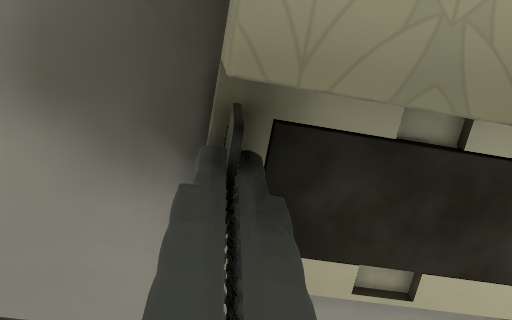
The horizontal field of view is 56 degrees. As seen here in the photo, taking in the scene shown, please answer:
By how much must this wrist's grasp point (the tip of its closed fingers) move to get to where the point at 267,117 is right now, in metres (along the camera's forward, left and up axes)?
(0.010, -0.017, 0.025)

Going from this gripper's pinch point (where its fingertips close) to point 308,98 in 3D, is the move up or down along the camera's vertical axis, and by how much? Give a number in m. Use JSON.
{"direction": "up", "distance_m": 0.033}

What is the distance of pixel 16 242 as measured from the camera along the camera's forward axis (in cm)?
24.4

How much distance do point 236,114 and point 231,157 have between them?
0.023 m

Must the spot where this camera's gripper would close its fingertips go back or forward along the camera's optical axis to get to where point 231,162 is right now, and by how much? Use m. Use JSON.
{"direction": "back", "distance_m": 0.031}

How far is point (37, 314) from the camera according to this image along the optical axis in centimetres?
25.8

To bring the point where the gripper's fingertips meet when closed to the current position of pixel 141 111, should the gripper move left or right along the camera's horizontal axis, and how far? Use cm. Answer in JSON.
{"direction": "left", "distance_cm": 4.1}

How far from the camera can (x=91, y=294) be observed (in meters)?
0.256

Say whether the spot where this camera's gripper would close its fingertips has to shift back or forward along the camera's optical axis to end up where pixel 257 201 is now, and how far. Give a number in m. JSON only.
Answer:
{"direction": "back", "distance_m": 0.053}

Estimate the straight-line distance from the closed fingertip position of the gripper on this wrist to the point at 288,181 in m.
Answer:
0.035

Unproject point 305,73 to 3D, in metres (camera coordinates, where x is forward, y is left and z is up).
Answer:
(0.103, -0.010, 0.018)

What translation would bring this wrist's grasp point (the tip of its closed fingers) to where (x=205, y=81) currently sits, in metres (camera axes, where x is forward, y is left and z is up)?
(0.015, 0.011, 0.042)

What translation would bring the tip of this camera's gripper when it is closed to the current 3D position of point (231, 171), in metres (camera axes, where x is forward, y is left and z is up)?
(-0.029, -0.003, 0.002)

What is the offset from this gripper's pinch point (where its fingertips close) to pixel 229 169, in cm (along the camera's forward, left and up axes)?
(-3.0, -0.3, 0.3)

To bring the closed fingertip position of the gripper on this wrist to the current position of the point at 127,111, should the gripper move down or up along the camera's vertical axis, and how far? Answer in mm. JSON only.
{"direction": "up", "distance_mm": 29}

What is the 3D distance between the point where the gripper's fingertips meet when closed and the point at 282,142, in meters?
0.032

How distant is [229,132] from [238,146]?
0.027 meters

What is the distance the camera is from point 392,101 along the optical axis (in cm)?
10.6

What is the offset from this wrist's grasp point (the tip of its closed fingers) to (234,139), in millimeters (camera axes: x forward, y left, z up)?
(-32, -5, 13)
